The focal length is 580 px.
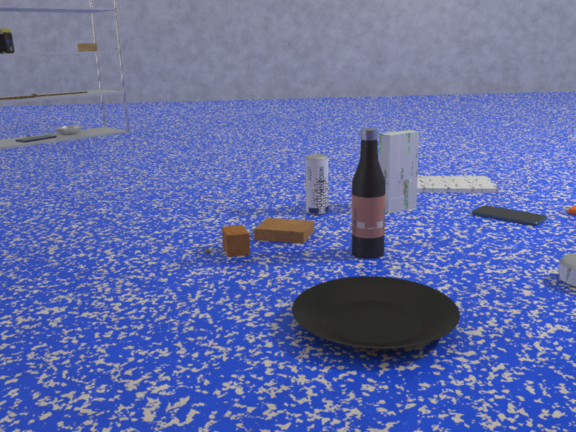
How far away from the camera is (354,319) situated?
821mm

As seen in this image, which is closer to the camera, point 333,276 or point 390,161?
point 333,276

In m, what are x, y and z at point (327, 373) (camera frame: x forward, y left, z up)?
(0.696, -0.047, -0.188)

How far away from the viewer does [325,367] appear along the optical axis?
709mm

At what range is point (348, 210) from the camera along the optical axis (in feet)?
4.513

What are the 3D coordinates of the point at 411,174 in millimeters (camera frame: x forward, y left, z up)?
(1345, -283, 96)

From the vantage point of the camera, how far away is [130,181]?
5.673 ft

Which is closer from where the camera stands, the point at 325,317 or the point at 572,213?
the point at 325,317

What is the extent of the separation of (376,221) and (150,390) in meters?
0.524

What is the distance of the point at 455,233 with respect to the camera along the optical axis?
1191 mm

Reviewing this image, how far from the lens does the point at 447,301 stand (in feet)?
2.714

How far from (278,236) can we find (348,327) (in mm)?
393

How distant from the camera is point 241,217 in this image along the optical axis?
1.339 meters

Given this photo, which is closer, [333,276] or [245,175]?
[333,276]

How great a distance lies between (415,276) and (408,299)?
119 mm

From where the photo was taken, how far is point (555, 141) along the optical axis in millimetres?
2200

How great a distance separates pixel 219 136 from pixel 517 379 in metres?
2.033
